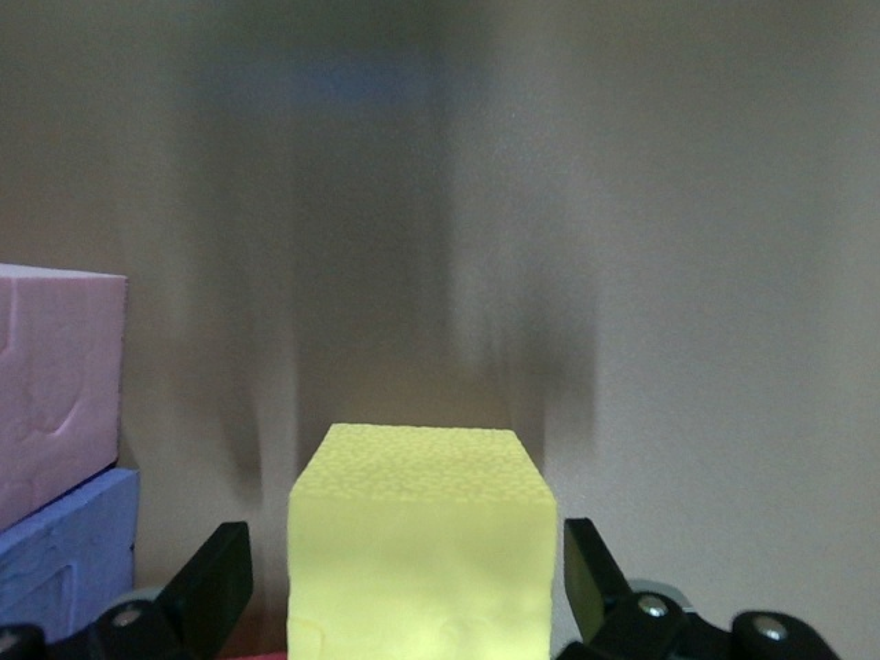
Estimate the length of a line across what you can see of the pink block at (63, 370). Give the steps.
Real span ≈ 6.0 cm
Edge pixels: (63, 271), (63, 492)
Apparent span = 492 - 271 = 221 px
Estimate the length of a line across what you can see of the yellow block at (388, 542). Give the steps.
Real span ≈ 5.9 cm
Edge pixels: (289, 542), (554, 542)
Apparent span = 554 - 289 = 265 px
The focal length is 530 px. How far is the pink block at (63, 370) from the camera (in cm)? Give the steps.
Distance from the camera = focal length × real span / apparent span = 530 × 6.0 / 221 = 14.4 cm
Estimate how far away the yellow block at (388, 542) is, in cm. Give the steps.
Distance from the camera = focal length × real span / apparent span = 530 × 5.9 / 265 = 11.8 cm
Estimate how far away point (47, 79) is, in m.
0.162
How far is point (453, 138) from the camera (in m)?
0.168
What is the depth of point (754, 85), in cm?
17.0
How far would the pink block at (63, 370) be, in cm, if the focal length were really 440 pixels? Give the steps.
Distance from the camera = focal length × real span / apparent span = 440 × 6.0 / 221 = 11.9 cm
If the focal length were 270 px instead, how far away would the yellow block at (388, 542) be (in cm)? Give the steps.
Distance from the camera = focal length × real span / apparent span = 270 × 5.9 / 265 = 6.0 cm
